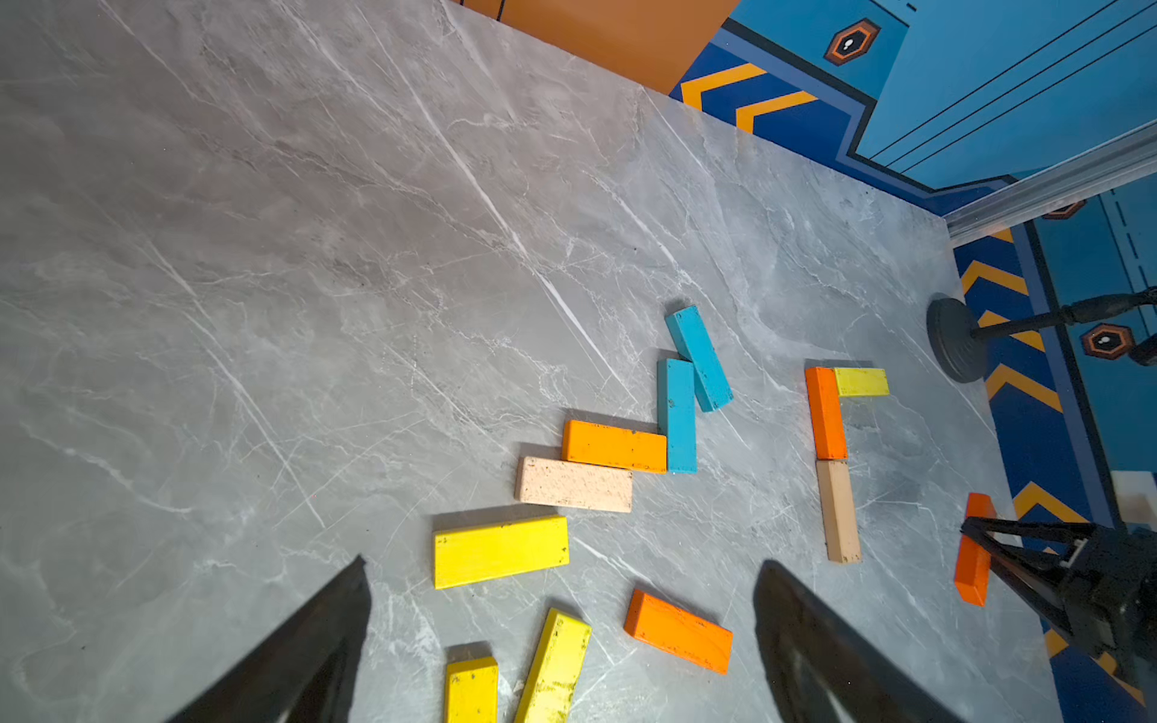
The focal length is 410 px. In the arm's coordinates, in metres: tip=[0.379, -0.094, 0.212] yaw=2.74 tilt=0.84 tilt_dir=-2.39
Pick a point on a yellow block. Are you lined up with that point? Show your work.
Yellow block: at (476, 553)
Where the gripper would land if it went straight down: (445, 519)
Gap right in the picture ≈ 0.018 m
Gap up in the picture ≈ -0.019 m
Picture right, in the arm's axes = (cos(yaw), sin(yaw)) = (cos(2.74), sin(2.74)) = (-0.920, 0.391)
Picture up, in the arm's axes = (-sin(yaw), cos(yaw)) = (-0.391, -0.920)
Move = gap right · picture right + gap up · picture up = 0.018 · (-0.920, 0.391) + (-0.019) · (-0.391, -0.920) = (-0.009, 0.025) m
New position = tip + move = (0.379, -0.094) + (-0.009, 0.025) = (0.370, -0.069) m
Length of the move = √((-0.009)² + 0.025²) = 0.027 m
Lined up (within 0.02 m)? 0.027 ≥ 0.02, so no
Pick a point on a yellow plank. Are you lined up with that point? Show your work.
Yellow plank: at (472, 679)
Where the gripper would land if it went straight down: (445, 519)
Gap right in the picture ≈ 0.020 m
Gap up in the picture ≈ -0.083 m
Picture right, in the arm's axes = (cos(yaw), sin(yaw)) = (cos(2.74), sin(2.74)) = (-0.920, 0.391)
Picture up, in the arm's axes = (-sin(yaw), cos(yaw)) = (-0.391, -0.920)
Move = gap right · picture right + gap up · picture up = 0.020 · (-0.920, 0.391) + (-0.083) · (-0.391, -0.920) = (0.014, 0.084) m
New position = tip + move = (0.379, -0.094) + (0.014, 0.084) = (0.393, -0.010) m
Length of the move = √(0.014² + 0.084²) = 0.085 m
Lined up (within 0.02 m)? 0.085 ≥ 0.02, so no
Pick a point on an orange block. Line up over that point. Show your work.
Orange block: at (664, 626)
Where the gripper would land if it went straight down: (445, 519)
Gap right in the picture ≈ 0.157 m
Gap up in the picture ≈ -0.073 m
Picture right, in the arm's axes = (cos(yaw), sin(yaw)) = (cos(2.74), sin(2.74)) = (-0.920, 0.391)
Picture up, in the arm's axes = (-sin(yaw), cos(yaw)) = (-0.391, -0.920)
Move = gap right · picture right + gap up · picture up = 0.157 · (-0.920, 0.391) + (-0.073) · (-0.391, -0.920) = (-0.116, 0.129) m
New position = tip + move = (0.379, -0.094) + (-0.116, 0.129) = (0.263, 0.035) m
Length of the move = √((-0.116)² + 0.129²) = 0.173 m
Lined up already (within 0.02 m)? 0.173 ≥ 0.02, so no
